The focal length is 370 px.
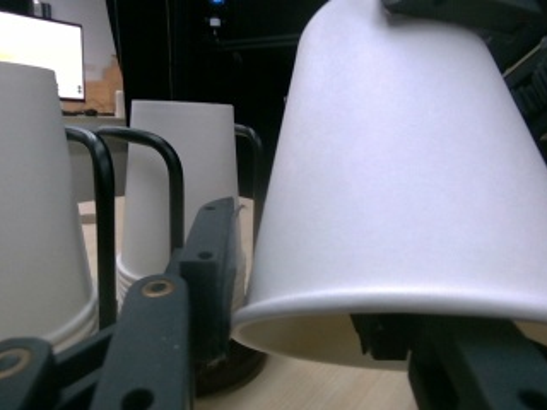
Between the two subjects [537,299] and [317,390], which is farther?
[317,390]

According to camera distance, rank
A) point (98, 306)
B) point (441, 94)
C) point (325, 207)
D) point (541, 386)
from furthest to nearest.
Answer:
point (98, 306), point (441, 94), point (325, 207), point (541, 386)

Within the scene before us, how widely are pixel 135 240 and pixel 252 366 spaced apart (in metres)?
0.093

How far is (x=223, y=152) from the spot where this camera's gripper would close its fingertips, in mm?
93

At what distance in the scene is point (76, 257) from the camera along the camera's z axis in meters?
0.135

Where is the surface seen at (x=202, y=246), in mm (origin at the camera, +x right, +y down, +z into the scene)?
(-17, 10, 85)

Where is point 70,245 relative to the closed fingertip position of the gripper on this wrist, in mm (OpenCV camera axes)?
(-77, 7, 18)

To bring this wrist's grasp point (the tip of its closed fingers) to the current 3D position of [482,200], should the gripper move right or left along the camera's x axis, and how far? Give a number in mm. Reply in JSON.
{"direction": "right", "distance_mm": 35}

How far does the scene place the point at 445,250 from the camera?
6.3cm

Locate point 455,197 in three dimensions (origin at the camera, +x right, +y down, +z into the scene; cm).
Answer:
(3.2, -0.1, 6.8)

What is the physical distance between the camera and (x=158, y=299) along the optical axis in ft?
0.230

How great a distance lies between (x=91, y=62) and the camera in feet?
7.313

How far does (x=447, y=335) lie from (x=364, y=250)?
0.019 metres

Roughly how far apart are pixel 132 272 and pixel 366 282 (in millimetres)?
157

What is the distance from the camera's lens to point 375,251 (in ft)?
0.213

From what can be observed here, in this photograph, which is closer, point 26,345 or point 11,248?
point 26,345

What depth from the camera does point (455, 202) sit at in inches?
2.65

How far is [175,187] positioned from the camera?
16.2 cm

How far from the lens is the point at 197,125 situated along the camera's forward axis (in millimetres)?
180

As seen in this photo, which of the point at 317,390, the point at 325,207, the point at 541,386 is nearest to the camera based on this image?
the point at 541,386

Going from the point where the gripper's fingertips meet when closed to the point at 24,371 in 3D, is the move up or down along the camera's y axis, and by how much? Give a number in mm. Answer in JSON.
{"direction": "down", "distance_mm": 19}

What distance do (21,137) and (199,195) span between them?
8.6 cm

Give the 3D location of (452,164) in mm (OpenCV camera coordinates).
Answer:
(33, -8, 71)

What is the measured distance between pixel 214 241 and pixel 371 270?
0.129 feet

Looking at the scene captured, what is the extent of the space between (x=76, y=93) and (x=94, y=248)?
1.809 meters

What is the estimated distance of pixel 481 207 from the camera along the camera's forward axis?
0.067 m

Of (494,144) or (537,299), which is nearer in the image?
(537,299)
